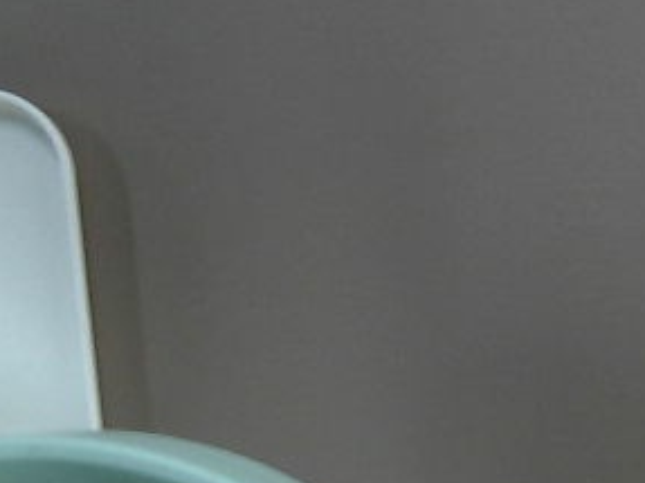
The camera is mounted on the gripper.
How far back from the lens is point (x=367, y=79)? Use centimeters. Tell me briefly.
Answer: Relative to the camera, point (x=367, y=79) sits at a depth of 40.0 cm.
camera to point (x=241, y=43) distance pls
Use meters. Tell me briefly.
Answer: Point (x=241, y=43) has a depth from the camera of 0.410 m.
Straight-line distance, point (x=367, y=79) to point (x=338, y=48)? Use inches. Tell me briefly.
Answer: The straight-line distance between point (x=367, y=79) and point (x=338, y=48) is 0.6 in.
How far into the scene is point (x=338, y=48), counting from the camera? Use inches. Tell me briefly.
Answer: The distance from the camera to point (x=338, y=48) is 15.8 in.
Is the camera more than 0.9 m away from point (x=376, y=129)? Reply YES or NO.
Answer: NO
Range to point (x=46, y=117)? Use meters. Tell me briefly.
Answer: The range from the camera to point (x=46, y=117) is 0.426 m.
